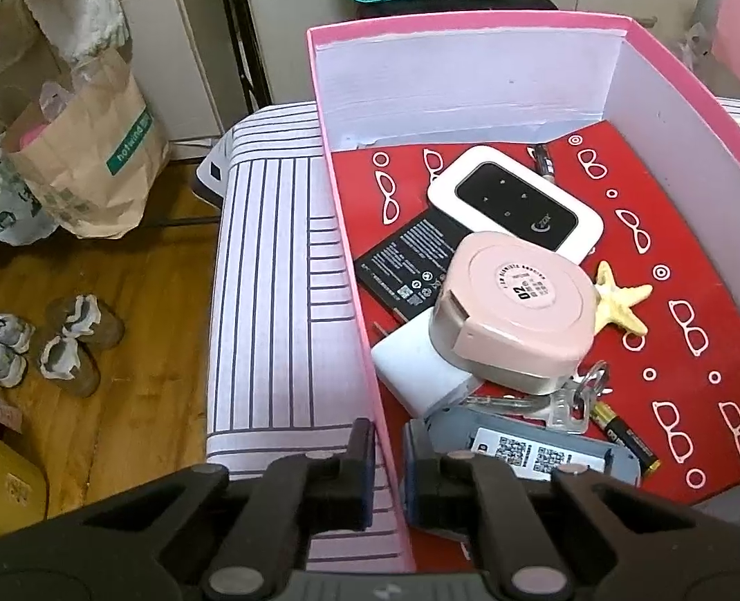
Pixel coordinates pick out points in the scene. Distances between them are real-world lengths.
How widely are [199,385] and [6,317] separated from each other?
0.586 m

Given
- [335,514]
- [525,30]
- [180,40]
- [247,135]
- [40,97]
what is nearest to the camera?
[335,514]

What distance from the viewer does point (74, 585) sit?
0.160 feet

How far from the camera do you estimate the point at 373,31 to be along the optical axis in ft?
0.865

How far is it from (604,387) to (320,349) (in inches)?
5.74

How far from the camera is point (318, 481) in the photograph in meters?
0.102

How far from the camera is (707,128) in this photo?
0.226 m

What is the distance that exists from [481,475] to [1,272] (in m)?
1.599

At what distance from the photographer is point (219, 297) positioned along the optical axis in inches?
11.64

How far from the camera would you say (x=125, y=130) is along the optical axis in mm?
964

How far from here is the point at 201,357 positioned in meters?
1.044

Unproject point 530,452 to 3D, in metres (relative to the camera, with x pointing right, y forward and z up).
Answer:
(0.069, 0.208, -0.066)

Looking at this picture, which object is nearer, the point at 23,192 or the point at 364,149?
the point at 364,149

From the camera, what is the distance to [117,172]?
956mm

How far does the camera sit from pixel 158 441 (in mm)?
943

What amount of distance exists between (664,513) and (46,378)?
119.5 centimetres

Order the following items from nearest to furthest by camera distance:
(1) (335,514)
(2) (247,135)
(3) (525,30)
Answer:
(1) (335,514) < (3) (525,30) < (2) (247,135)

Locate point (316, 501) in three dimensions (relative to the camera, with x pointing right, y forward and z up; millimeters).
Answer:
(-11, 97, -40)

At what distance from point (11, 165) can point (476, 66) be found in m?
0.998

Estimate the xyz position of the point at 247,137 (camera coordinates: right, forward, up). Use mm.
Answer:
(-93, 372, 124)

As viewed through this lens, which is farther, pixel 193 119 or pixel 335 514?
pixel 193 119

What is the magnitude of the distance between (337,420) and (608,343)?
14.2 centimetres
